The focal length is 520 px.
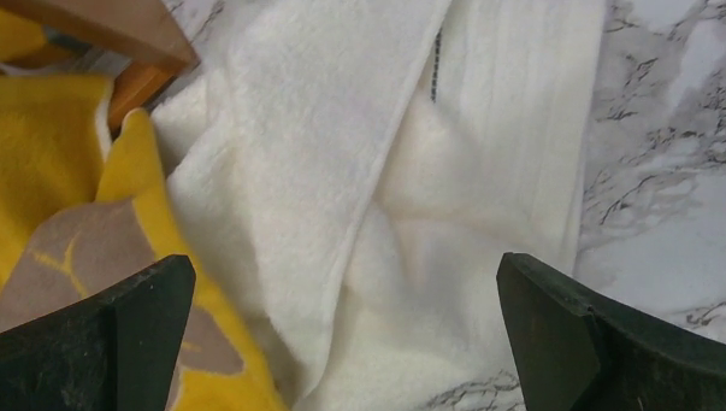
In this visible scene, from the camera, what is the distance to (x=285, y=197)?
0.22 meters

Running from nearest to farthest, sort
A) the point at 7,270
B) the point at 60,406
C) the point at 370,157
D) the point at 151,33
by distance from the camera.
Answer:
the point at 60,406 < the point at 370,157 < the point at 151,33 < the point at 7,270

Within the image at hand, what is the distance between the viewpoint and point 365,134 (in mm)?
223

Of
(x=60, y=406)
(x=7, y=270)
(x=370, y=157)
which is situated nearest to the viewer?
(x=60, y=406)

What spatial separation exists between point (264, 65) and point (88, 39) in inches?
2.97

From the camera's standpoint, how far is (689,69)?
0.723 ft

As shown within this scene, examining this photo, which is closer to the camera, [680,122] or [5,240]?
[680,122]

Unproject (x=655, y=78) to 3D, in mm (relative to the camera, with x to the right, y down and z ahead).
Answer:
(128, -55, 225)

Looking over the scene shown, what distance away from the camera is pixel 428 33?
231mm

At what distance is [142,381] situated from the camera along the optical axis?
11.5cm

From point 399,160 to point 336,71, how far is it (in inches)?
1.87

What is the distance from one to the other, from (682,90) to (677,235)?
6.2cm

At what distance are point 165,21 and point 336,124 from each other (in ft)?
0.44

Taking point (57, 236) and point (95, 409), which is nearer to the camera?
point (95, 409)

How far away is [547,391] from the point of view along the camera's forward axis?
11.3 cm

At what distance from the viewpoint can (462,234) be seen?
21.9 cm

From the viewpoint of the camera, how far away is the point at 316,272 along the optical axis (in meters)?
0.22

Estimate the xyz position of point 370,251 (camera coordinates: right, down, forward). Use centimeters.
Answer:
(0.3, 1.9, 21.5)

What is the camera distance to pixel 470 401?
0.25 m

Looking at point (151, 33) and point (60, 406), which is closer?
point (60, 406)

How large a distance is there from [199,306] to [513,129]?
0.16 m

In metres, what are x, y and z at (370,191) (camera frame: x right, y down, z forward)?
(0.003, -0.006, 0.218)

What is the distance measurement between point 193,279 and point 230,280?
0.08 m
